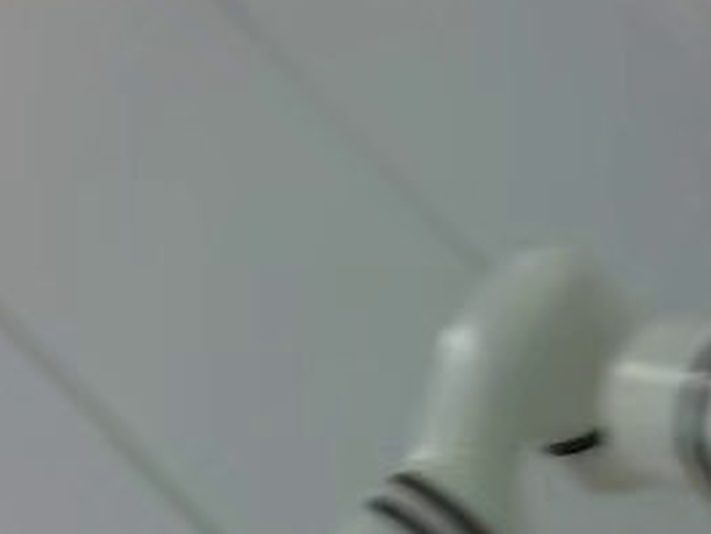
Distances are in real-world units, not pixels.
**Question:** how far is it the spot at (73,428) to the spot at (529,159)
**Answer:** approximately 0.386 metres

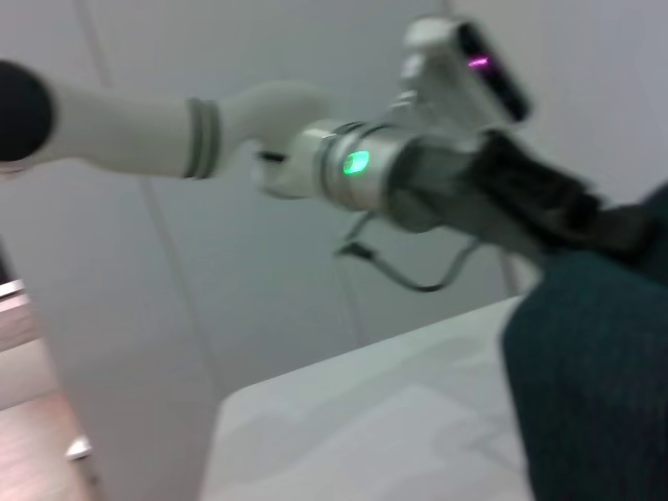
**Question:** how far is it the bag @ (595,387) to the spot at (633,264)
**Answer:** approximately 0.072 metres

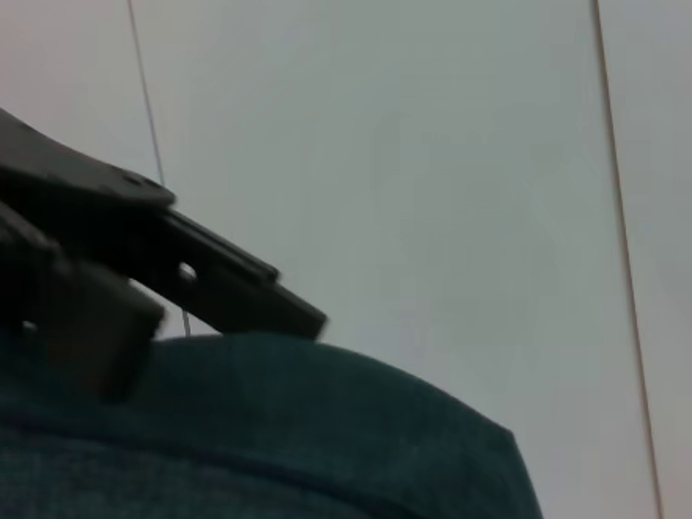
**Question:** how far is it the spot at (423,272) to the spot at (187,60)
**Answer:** approximately 0.212 metres

